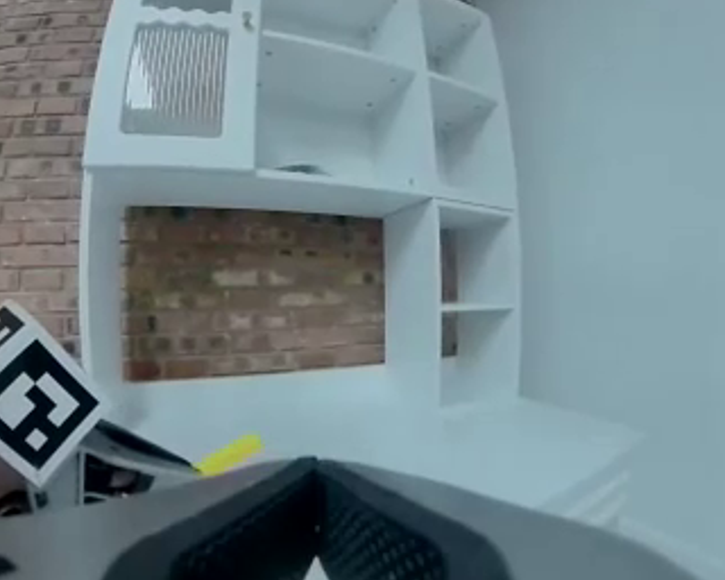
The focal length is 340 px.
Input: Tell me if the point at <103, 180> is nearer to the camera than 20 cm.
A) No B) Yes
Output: A
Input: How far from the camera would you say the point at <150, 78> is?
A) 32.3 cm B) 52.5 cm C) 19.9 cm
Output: B
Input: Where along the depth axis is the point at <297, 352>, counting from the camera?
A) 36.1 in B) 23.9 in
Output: A
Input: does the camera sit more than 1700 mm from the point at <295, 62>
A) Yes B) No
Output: B
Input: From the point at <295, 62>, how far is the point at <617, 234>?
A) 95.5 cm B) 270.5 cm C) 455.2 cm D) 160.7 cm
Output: A
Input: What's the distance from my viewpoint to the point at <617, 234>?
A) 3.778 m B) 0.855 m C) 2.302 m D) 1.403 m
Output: B
